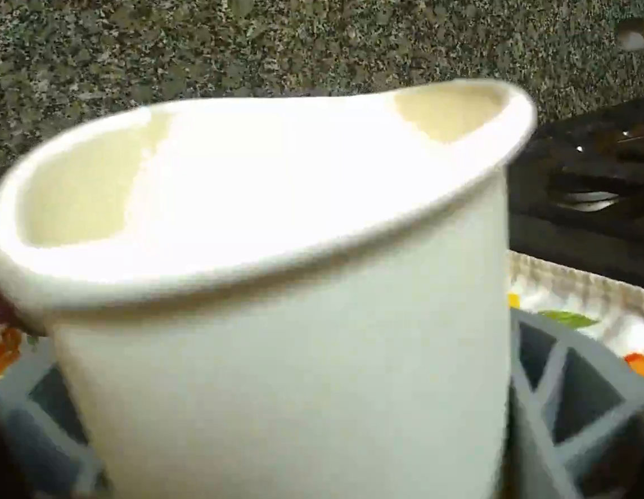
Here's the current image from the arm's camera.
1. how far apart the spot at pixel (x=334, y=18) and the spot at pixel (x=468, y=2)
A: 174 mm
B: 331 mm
A
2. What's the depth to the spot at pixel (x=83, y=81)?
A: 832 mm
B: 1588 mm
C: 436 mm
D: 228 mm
C
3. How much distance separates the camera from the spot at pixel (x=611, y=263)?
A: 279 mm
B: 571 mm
A
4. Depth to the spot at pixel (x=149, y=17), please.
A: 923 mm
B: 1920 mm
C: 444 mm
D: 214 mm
C
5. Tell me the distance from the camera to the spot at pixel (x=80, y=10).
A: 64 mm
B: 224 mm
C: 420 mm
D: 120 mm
C
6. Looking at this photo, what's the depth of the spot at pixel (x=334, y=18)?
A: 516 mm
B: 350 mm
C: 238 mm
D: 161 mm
A
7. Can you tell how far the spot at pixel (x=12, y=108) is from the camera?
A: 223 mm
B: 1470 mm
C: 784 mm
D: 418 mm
D
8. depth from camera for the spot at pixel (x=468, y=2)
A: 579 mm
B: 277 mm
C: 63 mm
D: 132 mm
A
